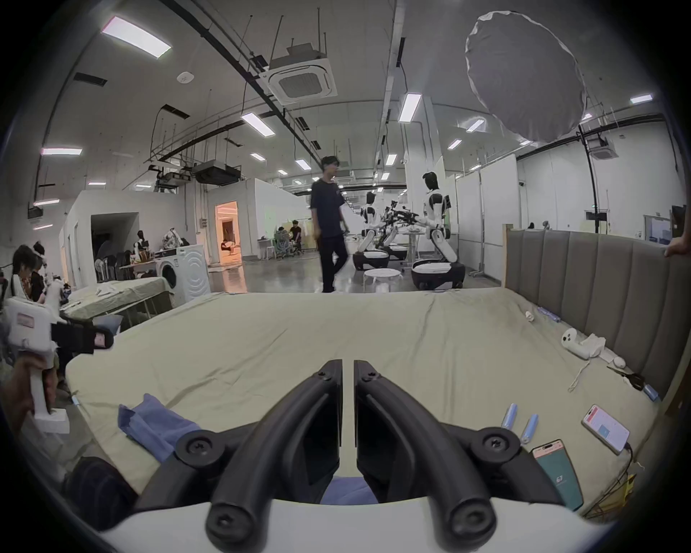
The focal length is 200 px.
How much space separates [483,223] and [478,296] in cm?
270.4

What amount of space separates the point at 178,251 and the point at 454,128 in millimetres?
8978

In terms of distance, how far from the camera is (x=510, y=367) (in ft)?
1.25

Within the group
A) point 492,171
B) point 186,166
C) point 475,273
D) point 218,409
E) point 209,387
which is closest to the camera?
point 218,409

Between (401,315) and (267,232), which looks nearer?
(401,315)

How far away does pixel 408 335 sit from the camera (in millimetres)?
630

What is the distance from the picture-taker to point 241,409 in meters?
0.33

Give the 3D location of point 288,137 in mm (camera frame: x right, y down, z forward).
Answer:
(-2155, -5286, 6458)

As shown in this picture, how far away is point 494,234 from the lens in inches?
101.37

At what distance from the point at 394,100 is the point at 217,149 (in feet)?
21.68

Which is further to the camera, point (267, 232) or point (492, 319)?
point (267, 232)

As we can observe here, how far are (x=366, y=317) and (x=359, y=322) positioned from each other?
0.177 feet

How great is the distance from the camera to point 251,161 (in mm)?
7322

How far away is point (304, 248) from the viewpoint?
784.3 cm

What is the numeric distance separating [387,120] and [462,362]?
758.2 cm

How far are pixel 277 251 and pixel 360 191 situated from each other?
3946 millimetres

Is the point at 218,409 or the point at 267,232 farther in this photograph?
the point at 267,232

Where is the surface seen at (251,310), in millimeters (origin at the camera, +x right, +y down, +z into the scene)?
(-457, 165, 918)

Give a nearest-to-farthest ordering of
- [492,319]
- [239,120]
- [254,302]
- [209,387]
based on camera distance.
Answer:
[209,387]
[492,319]
[254,302]
[239,120]

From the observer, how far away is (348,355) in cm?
54.1

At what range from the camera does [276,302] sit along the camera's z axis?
3.370 feet

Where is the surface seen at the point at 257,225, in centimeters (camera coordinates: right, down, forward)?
(-323.6, -188.4, 695.8)

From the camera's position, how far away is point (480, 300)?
0.87 m
